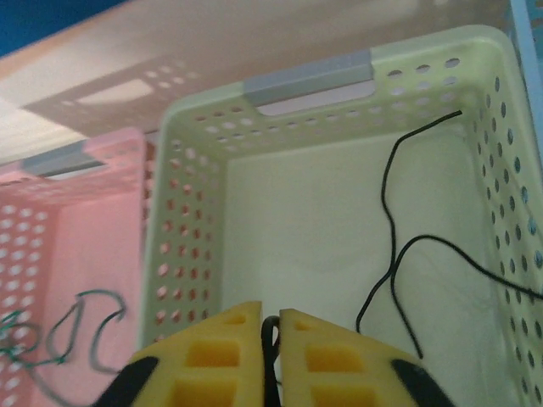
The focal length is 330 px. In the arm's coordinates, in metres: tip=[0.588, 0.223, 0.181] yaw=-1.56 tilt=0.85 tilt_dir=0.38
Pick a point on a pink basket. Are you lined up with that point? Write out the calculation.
Pink basket: pixel (70, 231)
Where the gripper would land, going straight down: (358, 316)
Gap right in the image ~ -0.299 m
Gap up in the image ~ 0.084 m
Image right, in the arm's axes = (cos(yaw), sin(yaw)) = (cos(-1.56), sin(-1.56)) = (0.011, -1.000)
Image up, in the arm's axes = (-sin(yaw), cos(yaw)) = (1.000, 0.011)
Move = gap right * image right + gap up * image up = -0.299 * (0.011, -1.000) + 0.084 * (1.000, 0.011) = (0.081, 0.300) m
Goal = tip + move = (0.588, 0.223) + (0.081, 0.300) = (0.669, 0.523) m
Distance to move = sqrt(0.081**2 + 0.300**2) = 0.311 m
Lined up (within 0.02 m)? 0.311 >= 0.02, so no
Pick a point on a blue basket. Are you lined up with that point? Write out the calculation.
Blue basket: pixel (524, 19)
Where the gripper would land, going straight down: (358, 316)
Gap right in the image ~ 0.101 m
Gap up in the image ~ 0.134 m
Image right, in the arm's axes = (cos(yaw), sin(yaw)) = (cos(-1.56), sin(-1.56)) = (0.011, -1.000)
Image up, in the arm's axes = (-sin(yaw), cos(yaw)) = (1.000, 0.011)
Move = gap right * image right + gap up * image up = 0.101 * (0.011, -1.000) + 0.134 * (1.000, 0.011) = (0.135, -0.100) m
Goal = tip + move = (0.588, 0.223) + (0.135, -0.100) = (0.723, 0.123) m
Distance to move = sqrt(0.135**2 + (-0.100)**2) = 0.168 m
Lined up (within 0.02 m)? 0.168 >= 0.02, so no
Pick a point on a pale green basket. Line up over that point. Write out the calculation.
Pale green basket: pixel (268, 215)
Where the gripper would land, going straight down: (358, 316)
Gap right in the image ~ -0.065 m
Gap up in the image ~ 0.077 m
Image right, in the arm's axes = (cos(yaw), sin(yaw)) = (cos(-1.56), sin(-1.56)) = (0.011, -1.000)
Image up, in the arm's axes = (-sin(yaw), cos(yaw)) = (1.000, 0.011)
Move = gap right * image right + gap up * image up = -0.065 * (0.011, -1.000) + 0.077 * (1.000, 0.011) = (0.076, 0.066) m
Goal = tip + move = (0.588, 0.223) + (0.076, 0.066) = (0.664, 0.289) m
Distance to move = sqrt(0.076**2 + 0.066**2) = 0.101 m
Lined up to begin with (within 0.02 m)? 0.101 >= 0.02, so no
